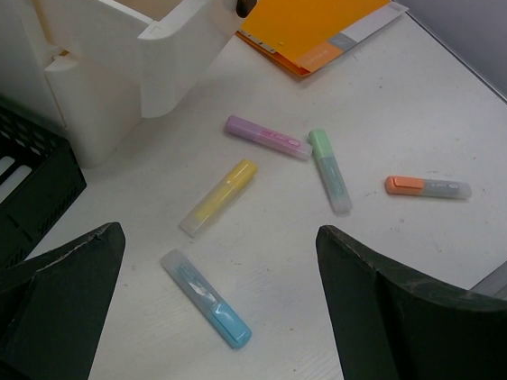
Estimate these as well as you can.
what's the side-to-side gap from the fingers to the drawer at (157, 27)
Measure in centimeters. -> Estimate: 4.3 cm left.
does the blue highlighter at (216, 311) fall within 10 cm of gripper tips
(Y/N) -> N.
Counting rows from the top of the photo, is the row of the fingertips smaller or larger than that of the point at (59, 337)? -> The row number is smaller for the fingertips.
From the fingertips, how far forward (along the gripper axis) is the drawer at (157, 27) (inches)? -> About 5.5 in along the axis.
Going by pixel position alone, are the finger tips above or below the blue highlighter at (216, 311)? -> In the shot, the finger tips are above the blue highlighter at (216, 311).
